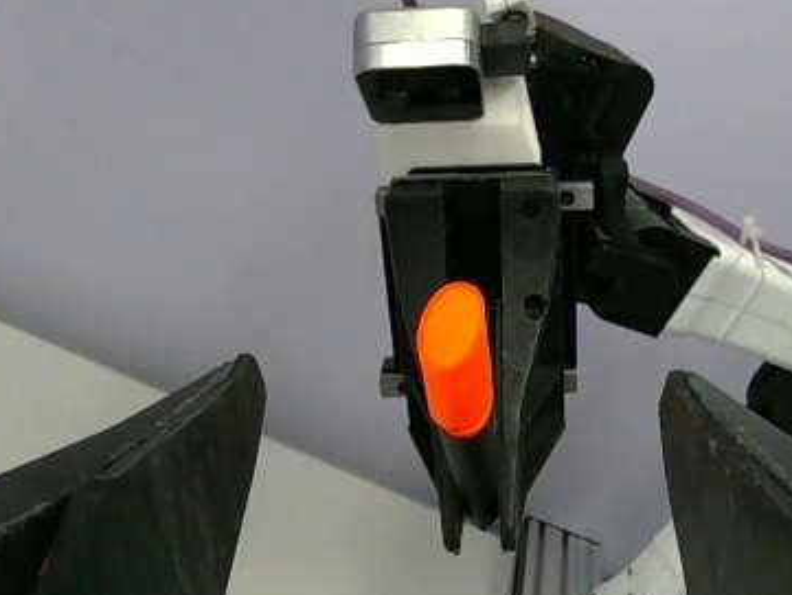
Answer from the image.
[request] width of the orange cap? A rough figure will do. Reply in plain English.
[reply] A grasp on the orange cap requires a jaw opening of about 0.02 metres.
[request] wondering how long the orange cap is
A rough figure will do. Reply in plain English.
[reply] The physical length of the orange cap comes to roughly 0.04 metres.
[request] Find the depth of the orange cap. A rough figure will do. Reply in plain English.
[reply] From the viewpoint of this photo, the orange cap is 0.21 metres away.
